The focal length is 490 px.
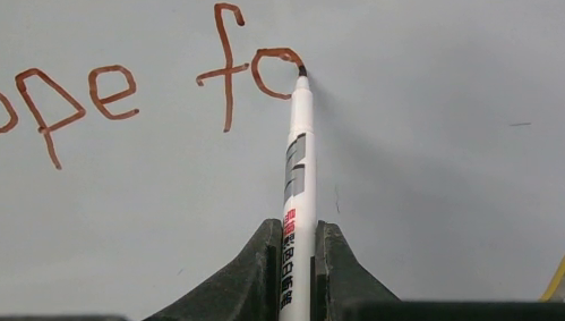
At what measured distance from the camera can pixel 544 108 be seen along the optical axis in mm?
218

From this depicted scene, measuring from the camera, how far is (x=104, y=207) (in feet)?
0.726

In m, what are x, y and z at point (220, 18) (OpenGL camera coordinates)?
(-0.021, 0.049, -0.176)

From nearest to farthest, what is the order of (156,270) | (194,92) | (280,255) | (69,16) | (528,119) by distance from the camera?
(280,255), (69,16), (194,92), (528,119), (156,270)

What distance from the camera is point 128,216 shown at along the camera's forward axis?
22.6 centimetres

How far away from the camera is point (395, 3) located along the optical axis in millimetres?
179

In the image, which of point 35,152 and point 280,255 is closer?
point 280,255

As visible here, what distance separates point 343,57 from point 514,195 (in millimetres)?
131

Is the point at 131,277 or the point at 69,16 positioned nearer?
the point at 69,16

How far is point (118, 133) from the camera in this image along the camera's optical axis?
0.199 metres

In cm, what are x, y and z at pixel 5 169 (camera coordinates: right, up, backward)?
(-10.9, -0.4, -20.3)

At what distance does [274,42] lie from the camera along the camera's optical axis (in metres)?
0.183

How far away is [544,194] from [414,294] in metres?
0.097

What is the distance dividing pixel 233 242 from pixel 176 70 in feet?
0.313

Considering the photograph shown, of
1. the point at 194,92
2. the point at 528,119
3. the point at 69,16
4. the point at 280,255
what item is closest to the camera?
the point at 280,255

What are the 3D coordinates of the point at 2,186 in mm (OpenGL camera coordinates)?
(-113, -11, -208)

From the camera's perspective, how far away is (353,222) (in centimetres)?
24.8

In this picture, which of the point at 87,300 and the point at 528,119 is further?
the point at 87,300

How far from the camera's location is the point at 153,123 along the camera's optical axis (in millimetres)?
198

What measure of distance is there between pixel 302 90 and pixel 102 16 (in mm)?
72

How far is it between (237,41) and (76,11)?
0.053 m

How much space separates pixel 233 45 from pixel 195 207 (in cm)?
8.0

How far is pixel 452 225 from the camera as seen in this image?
0.854 ft
